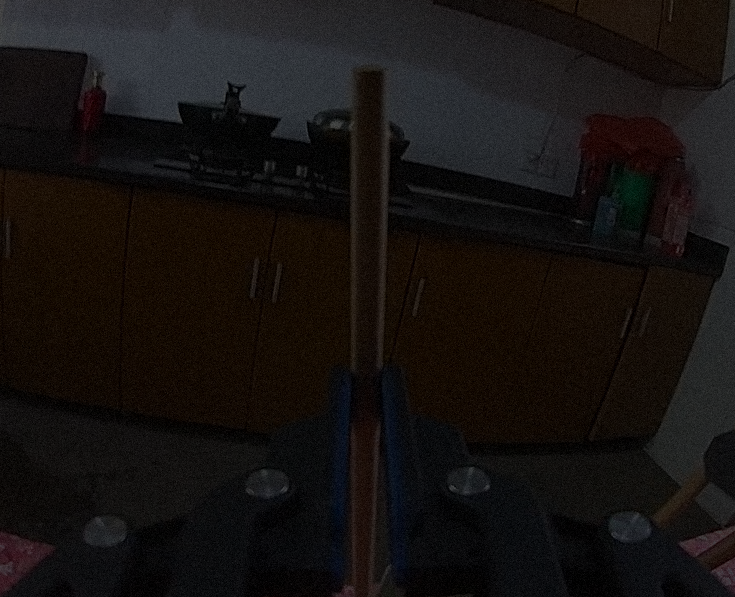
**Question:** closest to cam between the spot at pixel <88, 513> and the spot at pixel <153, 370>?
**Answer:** The spot at pixel <88, 513> is nearer the lens.

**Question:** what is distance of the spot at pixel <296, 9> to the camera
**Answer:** The camera is 5.3 ft from the spot at pixel <296, 9>.

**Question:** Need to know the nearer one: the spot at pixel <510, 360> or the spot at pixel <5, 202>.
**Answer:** The spot at pixel <5, 202>.

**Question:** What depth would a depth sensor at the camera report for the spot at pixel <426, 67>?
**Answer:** It's 5.8 ft away.

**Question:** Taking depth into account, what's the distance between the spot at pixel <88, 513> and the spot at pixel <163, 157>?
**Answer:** That's roughly 3.3 ft.

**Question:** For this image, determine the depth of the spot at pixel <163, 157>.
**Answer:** Roughly 4.7 ft.

